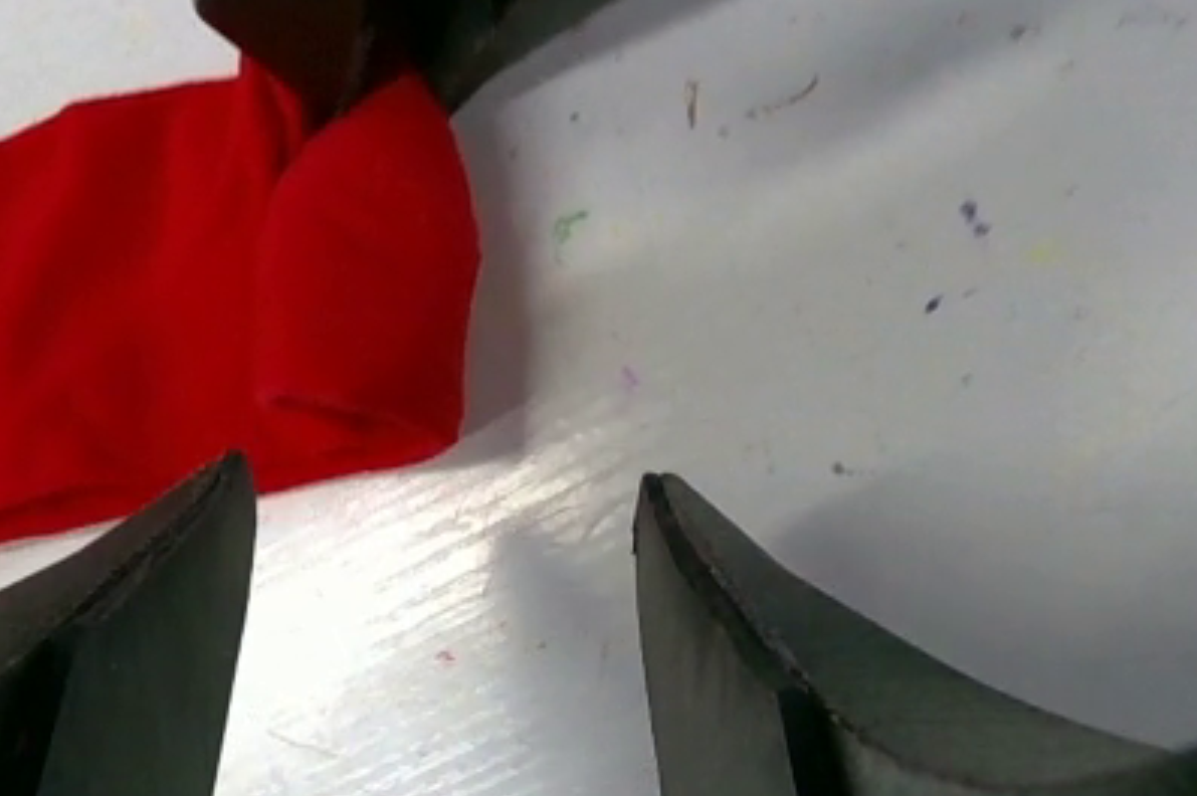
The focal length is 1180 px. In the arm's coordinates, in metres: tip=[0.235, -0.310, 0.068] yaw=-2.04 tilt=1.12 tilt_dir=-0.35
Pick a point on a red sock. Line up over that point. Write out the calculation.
Red sock: pixel (34, 324)
Going straight down, the gripper lands at: (541, 529)
Gap right in the image ≈ -0.100 m
Gap up in the image ≈ 0.040 m
Image right, in the arm's axes = (cos(yaw), sin(yaw)) = (cos(-2.04), sin(-2.04)) = (-0.452, -0.892)
Image up, in the arm's axes = (-sin(yaw), cos(yaw)) = (0.892, -0.452)
Move = gap right * image right + gap up * image up = -0.100 * (-0.452, -0.892) + 0.040 * (0.892, -0.452) = (0.081, 0.071) m
Goal = tip + move = (0.235, -0.310) + (0.081, 0.071) = (0.316, -0.239) m
Length of the move = sqrt(0.081^2 + 0.071^2) = 0.108 m
Lined up before the move (within 0.02 m)? 0.108 >= 0.02, so no
